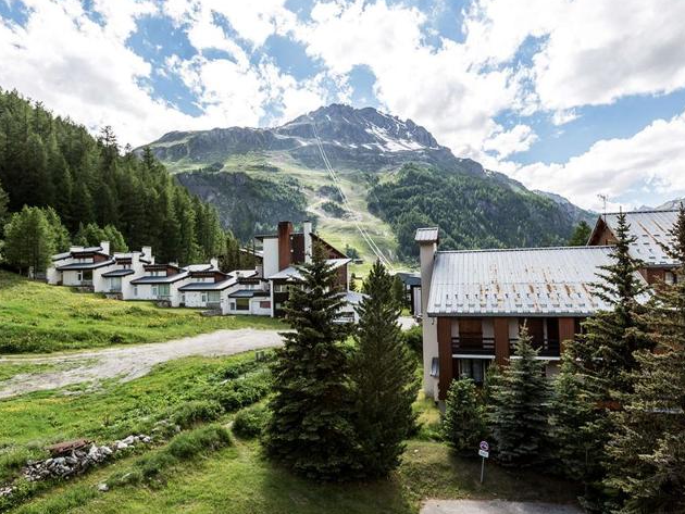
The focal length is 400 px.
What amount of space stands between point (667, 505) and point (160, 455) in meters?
17.3

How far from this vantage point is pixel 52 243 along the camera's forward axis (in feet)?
218

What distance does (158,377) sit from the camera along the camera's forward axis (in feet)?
93.3

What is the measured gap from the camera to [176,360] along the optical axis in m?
33.4

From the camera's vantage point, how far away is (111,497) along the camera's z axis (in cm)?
1320

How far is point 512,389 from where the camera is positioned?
19.4m

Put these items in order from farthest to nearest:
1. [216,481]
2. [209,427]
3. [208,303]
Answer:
[208,303] → [209,427] → [216,481]

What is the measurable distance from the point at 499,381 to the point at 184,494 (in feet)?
52.5

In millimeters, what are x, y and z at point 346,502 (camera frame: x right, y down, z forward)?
(151, 9782, 15979)

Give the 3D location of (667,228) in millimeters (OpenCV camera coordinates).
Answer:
(26784, -2309, 33159)

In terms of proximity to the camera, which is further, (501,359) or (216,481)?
(501,359)

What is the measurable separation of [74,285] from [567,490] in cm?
7329

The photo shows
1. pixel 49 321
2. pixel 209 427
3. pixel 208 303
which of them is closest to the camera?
pixel 209 427

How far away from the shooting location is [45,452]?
14.6 meters

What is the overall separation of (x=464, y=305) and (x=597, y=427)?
1066 centimetres

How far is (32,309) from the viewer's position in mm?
43210

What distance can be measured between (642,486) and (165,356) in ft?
110

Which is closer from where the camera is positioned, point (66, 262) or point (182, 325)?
point (182, 325)

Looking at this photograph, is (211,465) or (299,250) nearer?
(211,465)

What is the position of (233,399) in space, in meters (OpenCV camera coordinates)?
(-6.28, 8.21, 23.07)

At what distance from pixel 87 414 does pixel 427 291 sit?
22457 mm

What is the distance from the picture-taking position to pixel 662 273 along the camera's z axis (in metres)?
30.5

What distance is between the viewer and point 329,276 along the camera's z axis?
60.5ft
